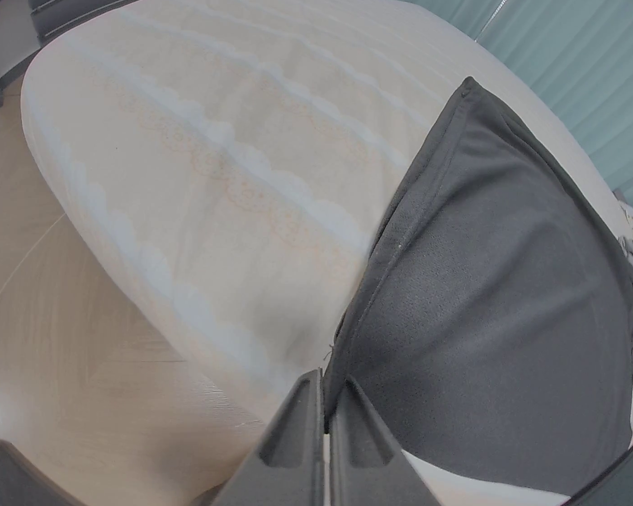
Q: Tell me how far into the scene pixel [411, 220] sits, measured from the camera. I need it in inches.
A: 5.1 inches, roughly.
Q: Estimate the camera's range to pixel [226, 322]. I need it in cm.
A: It's 9.6 centimetres away.
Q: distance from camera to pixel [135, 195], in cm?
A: About 10.2 centimetres from the camera.
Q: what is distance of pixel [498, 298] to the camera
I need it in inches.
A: 5.3 inches.
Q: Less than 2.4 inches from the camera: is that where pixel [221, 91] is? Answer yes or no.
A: No.
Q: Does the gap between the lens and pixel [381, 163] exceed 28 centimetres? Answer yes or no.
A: No.
